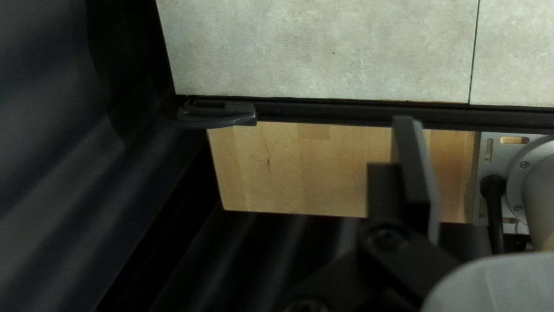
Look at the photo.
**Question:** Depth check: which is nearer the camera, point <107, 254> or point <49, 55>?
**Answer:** point <49, 55>

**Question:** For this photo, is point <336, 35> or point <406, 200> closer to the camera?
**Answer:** point <406, 200>

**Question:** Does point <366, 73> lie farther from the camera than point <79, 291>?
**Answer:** no

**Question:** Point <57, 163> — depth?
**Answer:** ~68.3 cm

